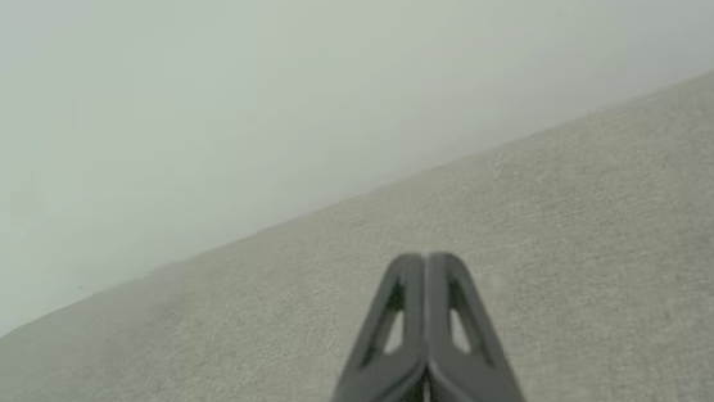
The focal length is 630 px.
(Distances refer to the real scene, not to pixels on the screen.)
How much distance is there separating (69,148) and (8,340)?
239 mm

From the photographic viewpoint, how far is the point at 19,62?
75.4cm

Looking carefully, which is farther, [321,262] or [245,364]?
[321,262]

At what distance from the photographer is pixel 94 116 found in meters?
0.773

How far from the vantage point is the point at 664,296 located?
26.7cm

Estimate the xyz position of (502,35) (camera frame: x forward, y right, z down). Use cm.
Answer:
(61.5, 14.4, -16.4)

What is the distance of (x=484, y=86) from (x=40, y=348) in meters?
0.510

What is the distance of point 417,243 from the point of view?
0.408 meters

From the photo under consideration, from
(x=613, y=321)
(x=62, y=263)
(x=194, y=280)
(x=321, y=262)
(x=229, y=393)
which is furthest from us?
(x=62, y=263)

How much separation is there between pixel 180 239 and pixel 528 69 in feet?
1.634

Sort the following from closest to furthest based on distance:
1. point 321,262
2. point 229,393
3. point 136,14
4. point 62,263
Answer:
point 229,393, point 321,262, point 136,14, point 62,263

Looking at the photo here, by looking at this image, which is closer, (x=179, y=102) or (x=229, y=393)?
(x=229, y=393)

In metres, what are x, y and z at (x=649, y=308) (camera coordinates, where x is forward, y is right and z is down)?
(0.265, 0.130, 0.048)

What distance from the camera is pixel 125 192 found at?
0.828 m

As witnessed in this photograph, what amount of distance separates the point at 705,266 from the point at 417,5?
16.73 inches

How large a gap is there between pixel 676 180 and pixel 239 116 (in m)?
0.509

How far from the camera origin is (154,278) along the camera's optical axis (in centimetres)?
63.5

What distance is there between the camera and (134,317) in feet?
1.831

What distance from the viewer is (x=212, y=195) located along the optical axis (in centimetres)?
80.0

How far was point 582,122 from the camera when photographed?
0.459m

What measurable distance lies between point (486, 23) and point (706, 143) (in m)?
0.310

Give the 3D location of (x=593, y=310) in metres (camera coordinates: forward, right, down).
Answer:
(0.281, 0.111, 0.051)

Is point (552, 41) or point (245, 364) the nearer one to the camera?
point (245, 364)
